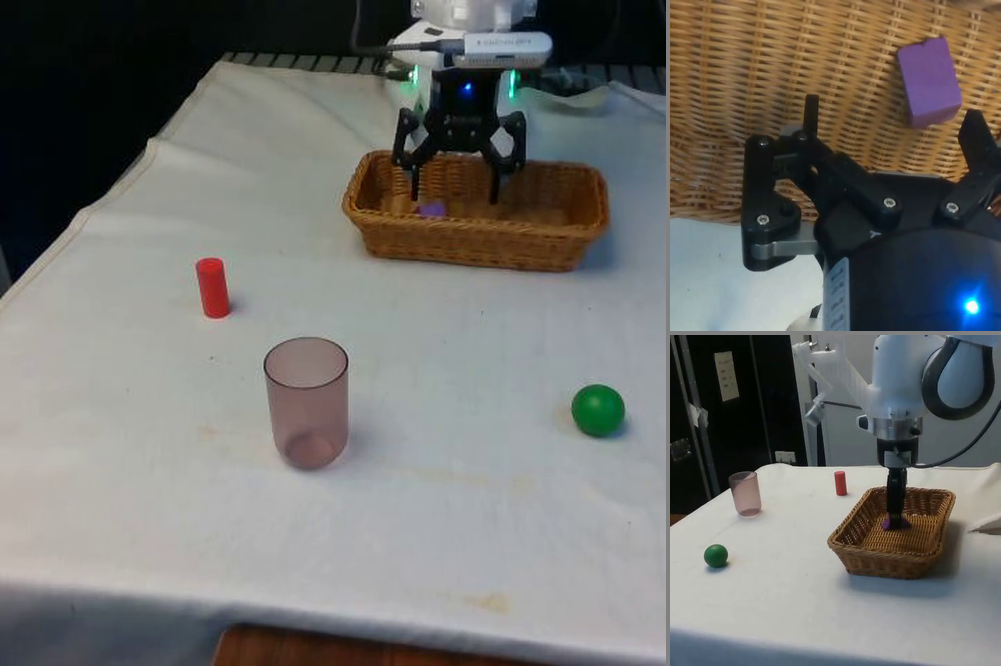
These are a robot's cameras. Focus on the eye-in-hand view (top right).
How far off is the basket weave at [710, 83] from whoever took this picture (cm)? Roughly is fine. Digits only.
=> 26
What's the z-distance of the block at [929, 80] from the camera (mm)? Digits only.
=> 251
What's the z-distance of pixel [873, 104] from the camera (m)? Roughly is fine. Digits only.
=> 0.28
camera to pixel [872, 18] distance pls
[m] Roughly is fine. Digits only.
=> 0.25
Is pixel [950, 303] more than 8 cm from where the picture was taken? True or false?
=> True.
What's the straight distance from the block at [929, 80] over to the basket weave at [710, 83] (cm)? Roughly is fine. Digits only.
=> 13
